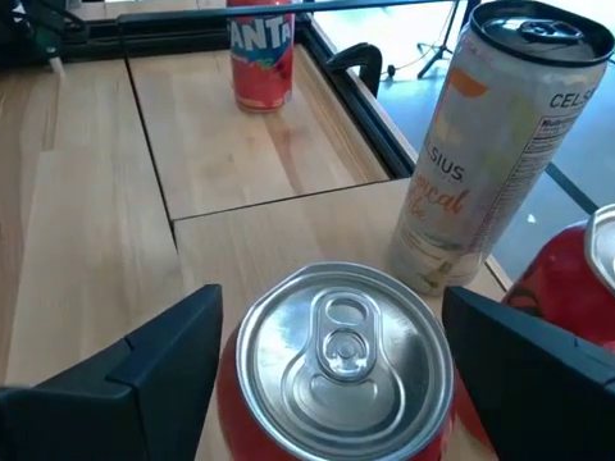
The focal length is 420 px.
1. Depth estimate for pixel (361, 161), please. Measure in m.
0.420m
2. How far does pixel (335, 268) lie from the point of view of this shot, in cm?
11.6cm
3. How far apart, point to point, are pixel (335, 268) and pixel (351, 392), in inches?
1.3in
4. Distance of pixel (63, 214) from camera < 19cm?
nope
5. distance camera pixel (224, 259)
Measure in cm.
27.2cm
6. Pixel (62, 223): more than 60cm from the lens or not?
nope
